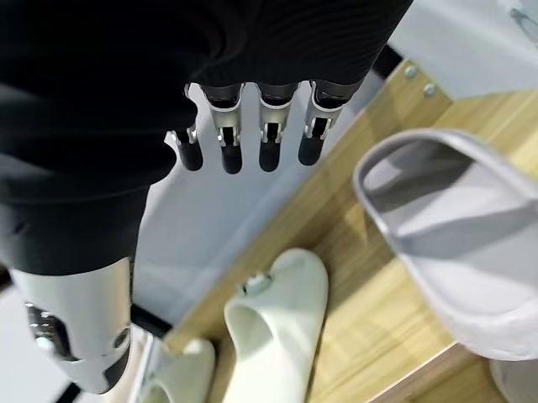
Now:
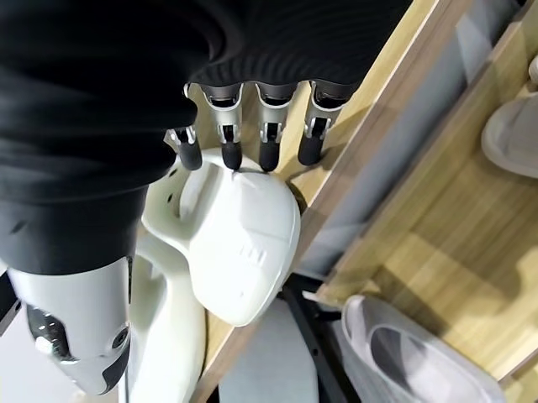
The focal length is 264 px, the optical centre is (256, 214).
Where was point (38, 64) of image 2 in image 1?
on the gripper
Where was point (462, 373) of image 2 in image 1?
out of view
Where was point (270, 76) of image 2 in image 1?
on the gripper
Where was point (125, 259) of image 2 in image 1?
on the gripper
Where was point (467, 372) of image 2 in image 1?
out of view
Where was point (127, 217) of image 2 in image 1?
on the gripper
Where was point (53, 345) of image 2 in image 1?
on the gripper
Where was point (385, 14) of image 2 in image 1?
on the gripper
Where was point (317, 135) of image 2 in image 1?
on the gripper
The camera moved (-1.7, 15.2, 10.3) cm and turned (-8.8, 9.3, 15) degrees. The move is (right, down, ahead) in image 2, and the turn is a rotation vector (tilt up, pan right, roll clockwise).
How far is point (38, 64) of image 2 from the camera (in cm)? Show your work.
In image 1: it moves with the camera, so can't triangulate
Estimated depth ≈ 4.1 cm
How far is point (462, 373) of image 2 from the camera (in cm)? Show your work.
In image 1: out of view, so can't triangulate
Estimated depth ≈ 29.4 cm
